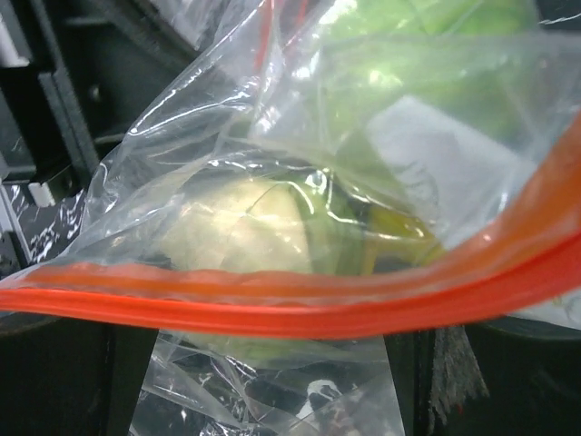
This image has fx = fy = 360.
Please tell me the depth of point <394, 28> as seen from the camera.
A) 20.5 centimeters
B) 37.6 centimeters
A)
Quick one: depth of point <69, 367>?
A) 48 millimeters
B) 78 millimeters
B)
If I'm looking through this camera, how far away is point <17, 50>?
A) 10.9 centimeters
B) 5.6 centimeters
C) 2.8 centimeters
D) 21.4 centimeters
A)
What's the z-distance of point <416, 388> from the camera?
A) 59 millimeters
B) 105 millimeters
B)
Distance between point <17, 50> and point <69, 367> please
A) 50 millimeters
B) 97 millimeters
B)
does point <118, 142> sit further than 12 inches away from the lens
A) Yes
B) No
B)
